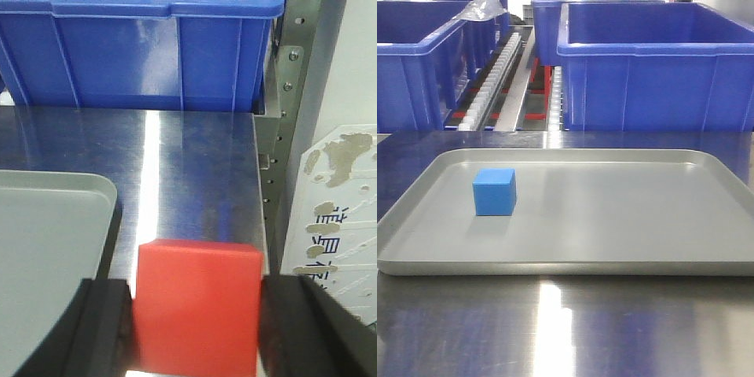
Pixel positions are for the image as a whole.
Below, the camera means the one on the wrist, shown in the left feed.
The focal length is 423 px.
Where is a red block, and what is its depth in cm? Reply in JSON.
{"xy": [196, 310], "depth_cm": 10.9}
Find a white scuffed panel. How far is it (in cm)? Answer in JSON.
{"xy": [374, 206], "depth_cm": 91.6}
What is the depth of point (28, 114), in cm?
54.0
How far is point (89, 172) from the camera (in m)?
0.455
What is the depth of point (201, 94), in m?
0.544
